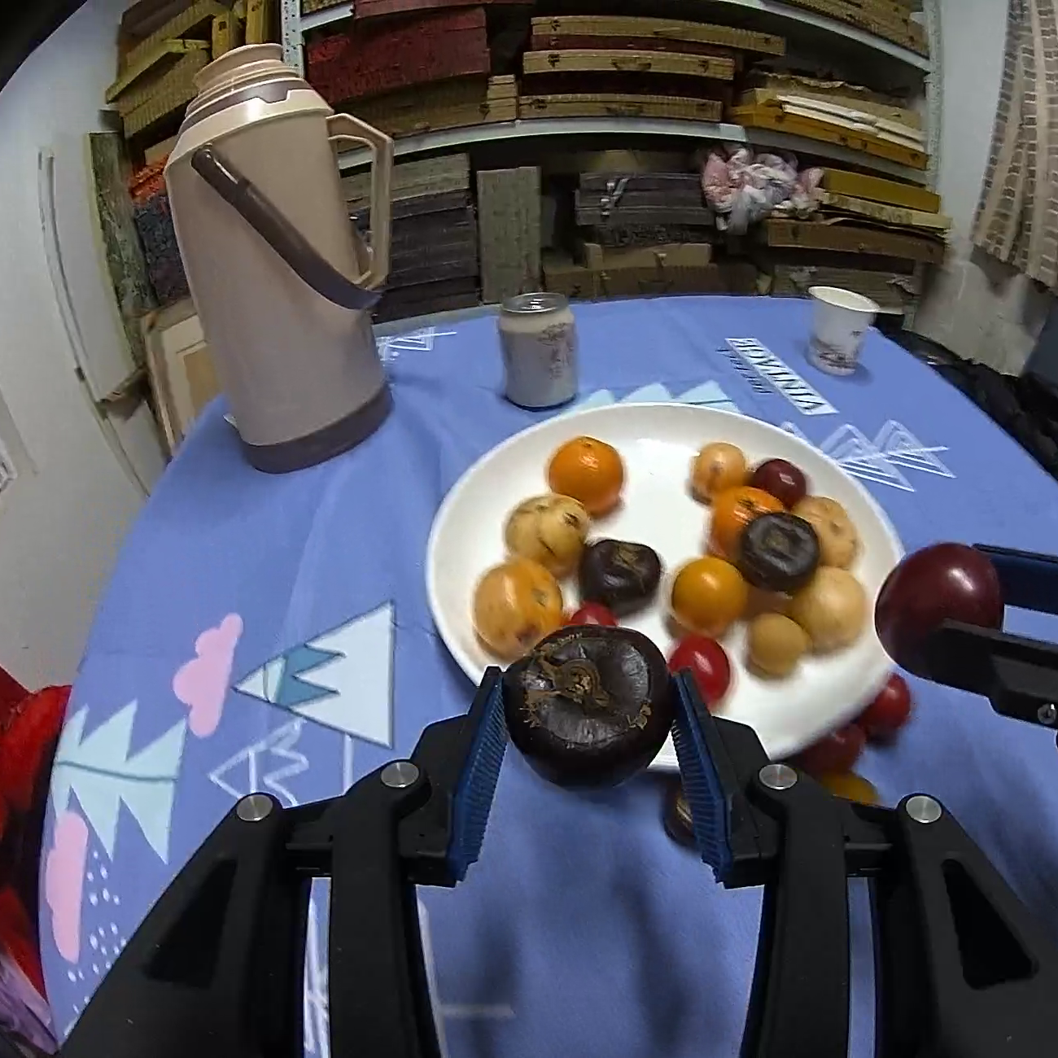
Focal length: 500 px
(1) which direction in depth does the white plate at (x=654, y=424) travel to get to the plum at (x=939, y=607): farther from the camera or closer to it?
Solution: closer
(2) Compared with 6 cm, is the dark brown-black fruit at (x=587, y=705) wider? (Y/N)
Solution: N
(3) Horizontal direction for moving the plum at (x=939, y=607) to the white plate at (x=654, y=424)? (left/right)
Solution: left
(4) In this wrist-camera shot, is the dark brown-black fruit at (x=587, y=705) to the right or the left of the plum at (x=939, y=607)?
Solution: left
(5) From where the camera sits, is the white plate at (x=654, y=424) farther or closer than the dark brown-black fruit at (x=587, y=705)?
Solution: farther
